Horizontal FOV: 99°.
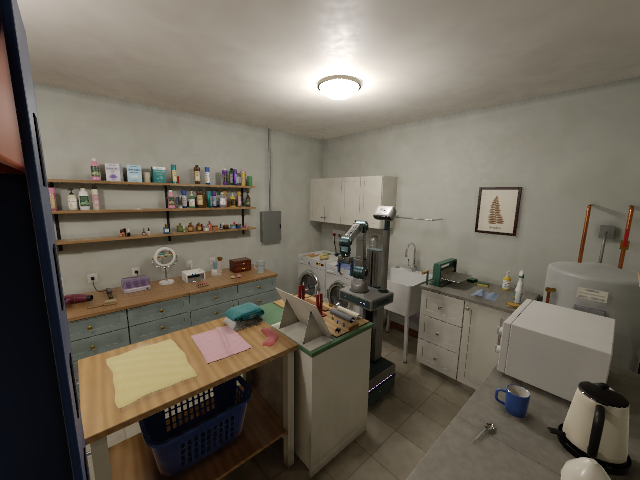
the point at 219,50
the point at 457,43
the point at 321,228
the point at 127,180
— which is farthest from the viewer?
the point at 321,228

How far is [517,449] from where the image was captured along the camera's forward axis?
93.5 cm

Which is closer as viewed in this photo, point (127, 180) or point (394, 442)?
point (394, 442)

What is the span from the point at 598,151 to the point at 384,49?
1875 mm

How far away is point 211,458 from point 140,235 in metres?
2.095

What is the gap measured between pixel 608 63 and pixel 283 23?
2052 millimetres

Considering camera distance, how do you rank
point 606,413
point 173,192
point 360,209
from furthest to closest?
1. point 360,209
2. point 173,192
3. point 606,413

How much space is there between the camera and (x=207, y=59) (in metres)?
1.771

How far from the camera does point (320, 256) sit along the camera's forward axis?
3778 mm

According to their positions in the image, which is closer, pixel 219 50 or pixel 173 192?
pixel 219 50

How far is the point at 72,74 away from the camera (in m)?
2.032

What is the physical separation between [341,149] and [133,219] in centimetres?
278.3

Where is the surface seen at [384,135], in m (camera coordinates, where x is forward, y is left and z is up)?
(3.477, -0.820, 1.328)

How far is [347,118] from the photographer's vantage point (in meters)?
3.086

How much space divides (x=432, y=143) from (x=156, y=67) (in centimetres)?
264.3

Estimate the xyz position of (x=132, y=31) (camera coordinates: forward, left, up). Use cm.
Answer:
(147.4, 101.0, 112.3)

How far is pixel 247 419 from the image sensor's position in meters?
1.815

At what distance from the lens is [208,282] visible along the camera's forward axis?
9.629ft

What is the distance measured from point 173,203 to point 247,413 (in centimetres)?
213.0

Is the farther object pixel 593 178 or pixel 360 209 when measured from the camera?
pixel 360 209

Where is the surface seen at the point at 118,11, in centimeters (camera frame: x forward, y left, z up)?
(131.2, 96.6, 109.6)

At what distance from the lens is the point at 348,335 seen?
177.5 cm

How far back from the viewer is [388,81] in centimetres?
206.8
